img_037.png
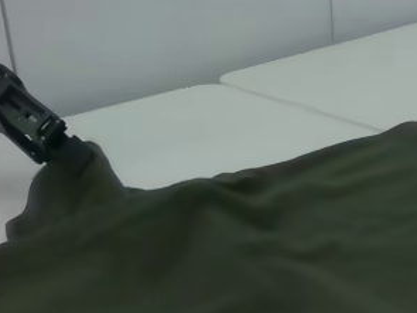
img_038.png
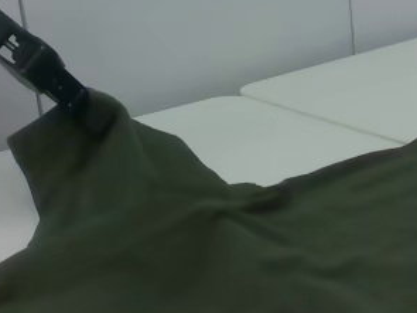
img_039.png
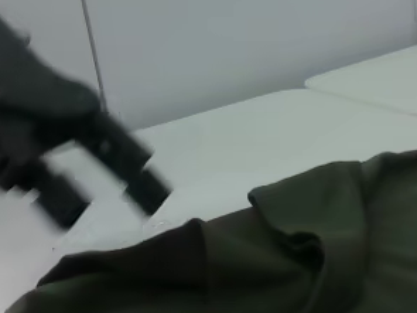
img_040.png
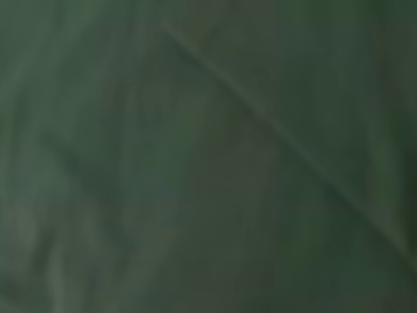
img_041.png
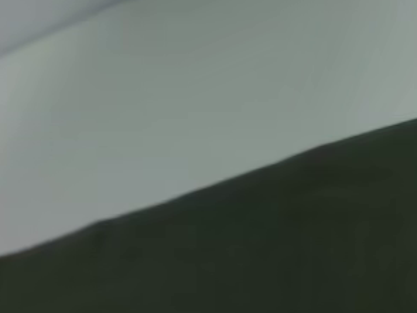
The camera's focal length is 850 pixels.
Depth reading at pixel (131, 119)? 68.5 cm.
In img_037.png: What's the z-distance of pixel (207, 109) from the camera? 83.0 cm.
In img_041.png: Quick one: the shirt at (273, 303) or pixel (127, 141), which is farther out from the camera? Pixel (127, 141).
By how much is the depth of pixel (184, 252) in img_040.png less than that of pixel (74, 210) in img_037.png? 30.9 cm.
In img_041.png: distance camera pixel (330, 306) 38.6 cm.
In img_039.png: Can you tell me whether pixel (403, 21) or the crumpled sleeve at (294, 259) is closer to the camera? The crumpled sleeve at (294, 259).
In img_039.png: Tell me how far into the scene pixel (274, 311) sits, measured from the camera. 45.7 cm.
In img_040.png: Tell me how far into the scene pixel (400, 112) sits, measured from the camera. 23.8 cm.
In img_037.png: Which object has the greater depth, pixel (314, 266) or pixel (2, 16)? Pixel (2, 16).
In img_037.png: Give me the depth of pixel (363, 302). 44.7 cm.
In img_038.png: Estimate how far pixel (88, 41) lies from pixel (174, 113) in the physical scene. 11.8 cm.
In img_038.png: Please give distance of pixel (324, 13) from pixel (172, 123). 28.2 cm.
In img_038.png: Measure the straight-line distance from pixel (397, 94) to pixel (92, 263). 42.9 cm.
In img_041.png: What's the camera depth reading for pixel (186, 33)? 78.8 cm.
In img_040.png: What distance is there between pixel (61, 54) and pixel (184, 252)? 10.2 cm.
